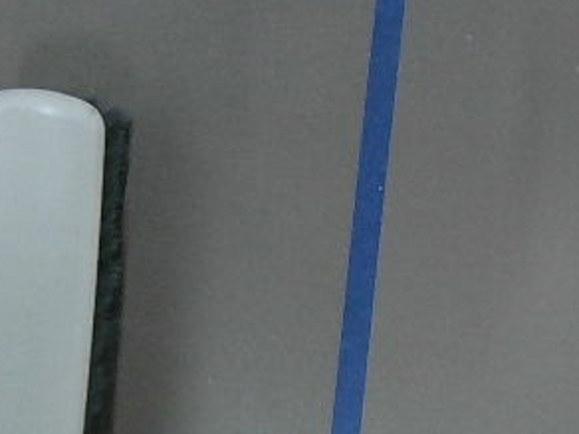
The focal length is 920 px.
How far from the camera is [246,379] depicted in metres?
0.316

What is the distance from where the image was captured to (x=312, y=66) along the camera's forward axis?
1.026 ft

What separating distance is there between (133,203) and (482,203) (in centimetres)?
11.9

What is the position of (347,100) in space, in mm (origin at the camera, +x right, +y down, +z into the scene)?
(20, -40, 313)

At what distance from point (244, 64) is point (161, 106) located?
3.1 cm

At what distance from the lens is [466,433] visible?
12.43 inches

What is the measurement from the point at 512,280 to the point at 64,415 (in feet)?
0.505

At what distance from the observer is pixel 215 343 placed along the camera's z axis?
0.316 meters

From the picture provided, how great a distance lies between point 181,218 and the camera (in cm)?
31.4

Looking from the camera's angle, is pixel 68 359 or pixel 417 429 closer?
pixel 68 359

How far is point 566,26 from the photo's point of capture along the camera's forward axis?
311mm

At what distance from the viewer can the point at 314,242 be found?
31.4 cm

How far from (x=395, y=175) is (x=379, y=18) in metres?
0.053

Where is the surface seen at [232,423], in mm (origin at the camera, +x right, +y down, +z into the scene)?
(-19, 71, 316)

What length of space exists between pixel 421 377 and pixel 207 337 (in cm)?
7.5

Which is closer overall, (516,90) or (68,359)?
(68,359)

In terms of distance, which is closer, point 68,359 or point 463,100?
point 68,359

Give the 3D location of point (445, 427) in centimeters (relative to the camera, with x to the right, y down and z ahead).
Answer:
(5.4, 7.3, 31.6)

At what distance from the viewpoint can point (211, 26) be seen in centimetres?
31.3

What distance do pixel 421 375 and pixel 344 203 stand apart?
66 mm

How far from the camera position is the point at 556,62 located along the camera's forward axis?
12.27 inches
